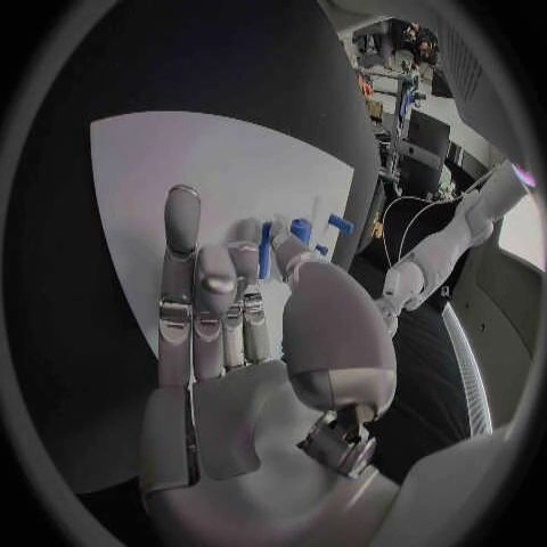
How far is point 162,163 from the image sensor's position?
0.069 meters

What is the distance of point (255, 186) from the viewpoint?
0.412 feet

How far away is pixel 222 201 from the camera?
10.9 centimetres

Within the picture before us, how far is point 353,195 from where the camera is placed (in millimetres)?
340

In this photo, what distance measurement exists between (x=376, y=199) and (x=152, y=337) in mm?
1624

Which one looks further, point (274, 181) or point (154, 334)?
point (274, 181)

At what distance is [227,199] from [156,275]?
0.070 m

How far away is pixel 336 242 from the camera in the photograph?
1.202 ft

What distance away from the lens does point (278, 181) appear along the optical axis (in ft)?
0.464

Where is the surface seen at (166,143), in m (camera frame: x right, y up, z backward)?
(-0.060, 0.061, -0.066)

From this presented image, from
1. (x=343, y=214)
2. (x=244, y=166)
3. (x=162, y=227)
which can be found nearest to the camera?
(x=162, y=227)

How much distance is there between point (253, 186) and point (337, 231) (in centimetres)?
27.3

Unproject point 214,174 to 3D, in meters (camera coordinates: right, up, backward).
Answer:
(-0.039, 0.056, -0.097)

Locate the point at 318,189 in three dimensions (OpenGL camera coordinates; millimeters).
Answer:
(69, 93, -197)

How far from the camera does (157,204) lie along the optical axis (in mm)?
77

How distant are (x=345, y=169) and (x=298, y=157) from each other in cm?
16.0

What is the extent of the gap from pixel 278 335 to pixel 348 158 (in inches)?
12.17

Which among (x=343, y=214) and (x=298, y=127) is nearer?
(x=298, y=127)

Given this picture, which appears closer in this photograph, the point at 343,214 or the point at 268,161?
the point at 268,161

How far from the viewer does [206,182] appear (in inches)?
3.74

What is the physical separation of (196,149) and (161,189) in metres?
0.030

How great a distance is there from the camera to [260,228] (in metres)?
0.148

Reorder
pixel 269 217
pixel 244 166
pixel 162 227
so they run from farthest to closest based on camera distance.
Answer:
pixel 269 217
pixel 244 166
pixel 162 227
